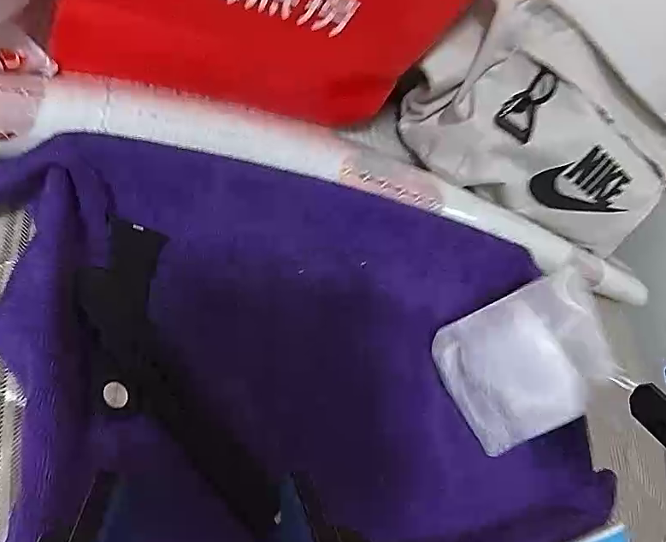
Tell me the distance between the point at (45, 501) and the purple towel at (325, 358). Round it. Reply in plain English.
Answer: Looks like 16 centimetres.
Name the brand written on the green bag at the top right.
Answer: Nike, but the bag is whitish, not green.
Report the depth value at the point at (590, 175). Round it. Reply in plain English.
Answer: 41 centimetres from the camera.
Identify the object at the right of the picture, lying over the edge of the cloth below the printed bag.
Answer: It is a white, squarish item that looks like a translucent plastic packet.
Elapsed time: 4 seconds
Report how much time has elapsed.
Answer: 4 seconds.
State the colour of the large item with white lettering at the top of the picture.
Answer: Red.
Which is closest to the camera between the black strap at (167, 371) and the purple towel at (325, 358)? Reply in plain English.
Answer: The black strap is in front.
